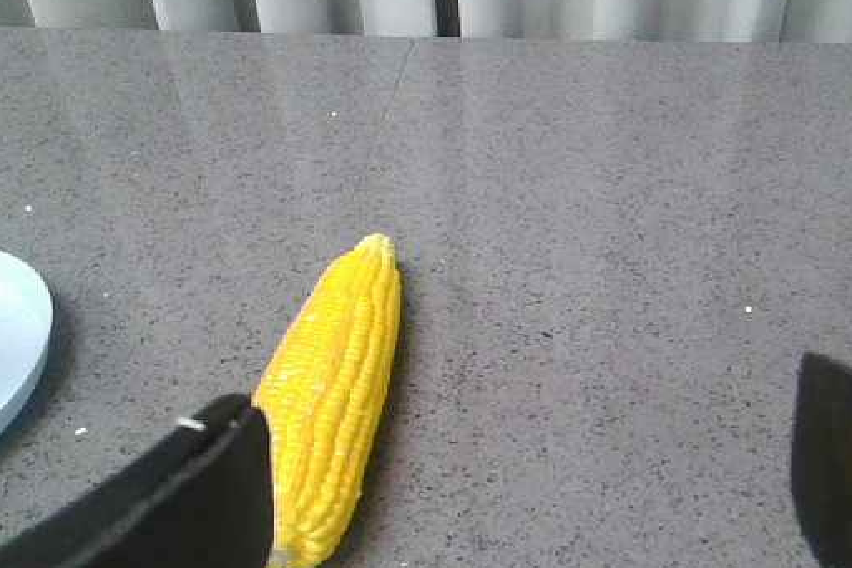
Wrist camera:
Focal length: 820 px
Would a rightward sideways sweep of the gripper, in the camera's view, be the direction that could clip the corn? No
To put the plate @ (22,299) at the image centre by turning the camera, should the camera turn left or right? Left
